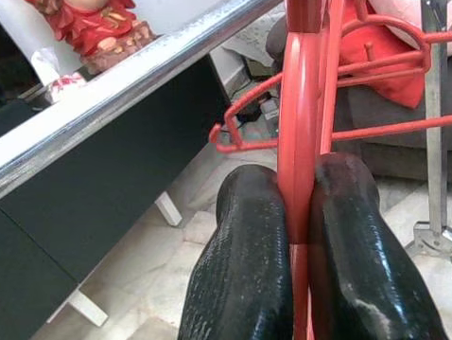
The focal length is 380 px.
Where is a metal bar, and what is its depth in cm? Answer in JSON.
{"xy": [10, 160], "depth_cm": 16.1}
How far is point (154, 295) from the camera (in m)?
1.134
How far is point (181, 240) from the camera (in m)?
1.284
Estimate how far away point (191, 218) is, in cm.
135.3
